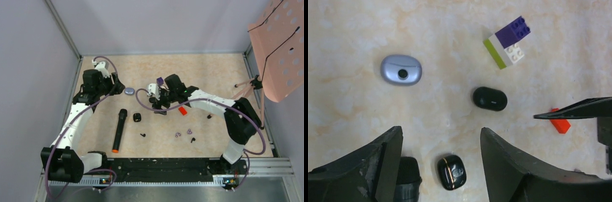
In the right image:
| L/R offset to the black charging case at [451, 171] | Right: 1.9 centimeters |
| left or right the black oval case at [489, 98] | Right |
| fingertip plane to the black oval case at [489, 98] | 16.2 centimeters |
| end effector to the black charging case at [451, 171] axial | 5.0 centimeters |
